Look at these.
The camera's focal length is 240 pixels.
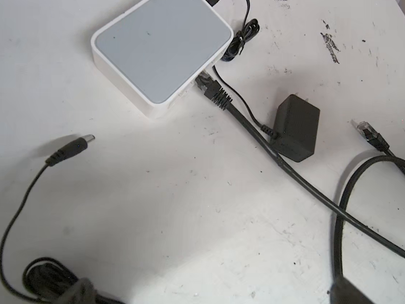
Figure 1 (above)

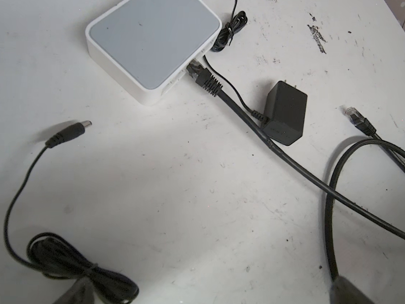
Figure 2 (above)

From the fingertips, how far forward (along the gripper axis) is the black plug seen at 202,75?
Still 15.6 centimetres.
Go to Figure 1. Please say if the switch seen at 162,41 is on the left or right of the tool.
left
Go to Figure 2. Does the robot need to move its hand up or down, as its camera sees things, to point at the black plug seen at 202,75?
Up, in its own frame.
